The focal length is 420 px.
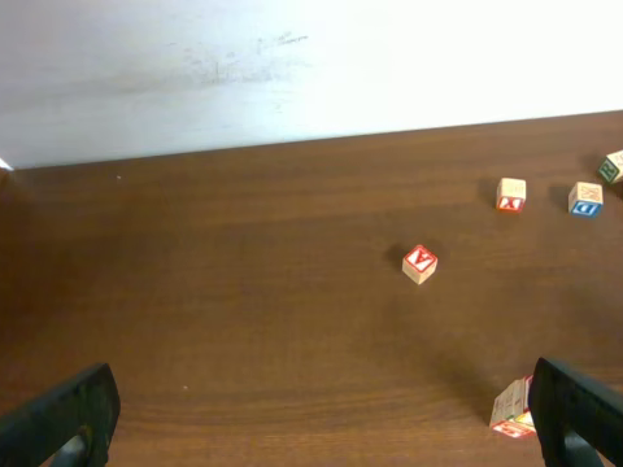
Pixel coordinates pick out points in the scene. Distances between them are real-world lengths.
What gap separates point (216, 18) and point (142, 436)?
492 millimetres

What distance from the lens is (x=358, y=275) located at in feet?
1.755

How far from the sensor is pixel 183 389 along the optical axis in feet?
1.591

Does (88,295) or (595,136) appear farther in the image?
(595,136)

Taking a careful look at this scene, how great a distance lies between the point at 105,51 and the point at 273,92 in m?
0.221

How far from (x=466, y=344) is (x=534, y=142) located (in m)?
0.342

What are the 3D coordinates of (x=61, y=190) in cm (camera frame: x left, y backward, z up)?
(40.0, -68.8, 7.0)

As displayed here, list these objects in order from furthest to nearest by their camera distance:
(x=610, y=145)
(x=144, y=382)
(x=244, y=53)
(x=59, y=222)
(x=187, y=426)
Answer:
(x=59, y=222) → (x=610, y=145) → (x=244, y=53) → (x=144, y=382) → (x=187, y=426)

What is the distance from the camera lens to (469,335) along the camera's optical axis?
47.6 cm

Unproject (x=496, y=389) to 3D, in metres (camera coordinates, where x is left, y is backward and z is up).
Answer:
(-0.198, -0.440, -0.167)

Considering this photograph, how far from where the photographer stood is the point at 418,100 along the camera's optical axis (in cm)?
61.9

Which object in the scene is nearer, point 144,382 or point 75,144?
point 144,382

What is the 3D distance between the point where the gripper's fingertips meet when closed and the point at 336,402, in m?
0.391

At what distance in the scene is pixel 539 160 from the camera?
1.962ft

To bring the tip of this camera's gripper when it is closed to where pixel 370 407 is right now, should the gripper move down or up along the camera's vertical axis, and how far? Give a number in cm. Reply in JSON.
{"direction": "down", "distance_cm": 15.3}

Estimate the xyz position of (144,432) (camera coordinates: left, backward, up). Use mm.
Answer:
(182, -465, -218)

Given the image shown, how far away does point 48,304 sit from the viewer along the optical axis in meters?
0.572

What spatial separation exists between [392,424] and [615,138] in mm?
529

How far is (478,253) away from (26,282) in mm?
615

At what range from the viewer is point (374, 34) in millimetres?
534

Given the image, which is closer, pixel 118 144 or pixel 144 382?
pixel 144 382

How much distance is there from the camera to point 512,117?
0.645 meters

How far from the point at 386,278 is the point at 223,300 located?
208 millimetres

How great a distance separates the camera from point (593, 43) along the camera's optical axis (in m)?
0.541

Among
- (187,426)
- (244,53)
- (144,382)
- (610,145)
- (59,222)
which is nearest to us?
(187,426)

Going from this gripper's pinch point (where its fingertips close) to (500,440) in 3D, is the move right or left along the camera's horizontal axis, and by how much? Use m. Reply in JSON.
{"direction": "right", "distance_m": 0.188}

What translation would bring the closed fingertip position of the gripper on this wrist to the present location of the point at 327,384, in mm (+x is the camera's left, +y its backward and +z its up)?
(-16, -372, -134)
